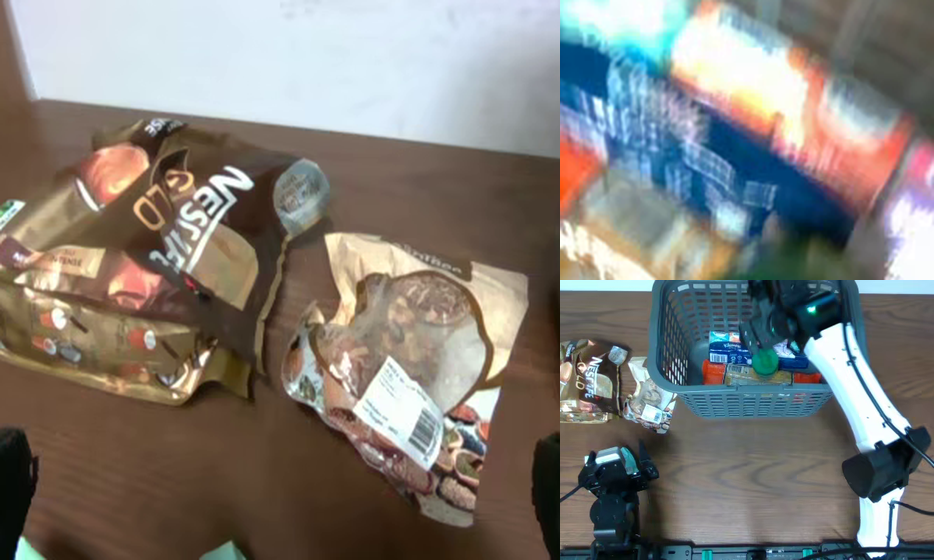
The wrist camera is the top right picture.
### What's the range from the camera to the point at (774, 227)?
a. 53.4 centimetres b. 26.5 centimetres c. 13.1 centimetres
b.

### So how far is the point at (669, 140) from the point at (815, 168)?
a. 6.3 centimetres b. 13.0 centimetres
a.

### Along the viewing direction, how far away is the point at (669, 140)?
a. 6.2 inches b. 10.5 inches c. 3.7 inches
b.

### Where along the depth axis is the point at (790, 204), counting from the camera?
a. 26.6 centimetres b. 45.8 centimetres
a.

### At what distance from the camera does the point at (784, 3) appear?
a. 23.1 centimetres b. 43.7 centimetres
a.

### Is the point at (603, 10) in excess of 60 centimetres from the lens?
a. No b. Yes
a.

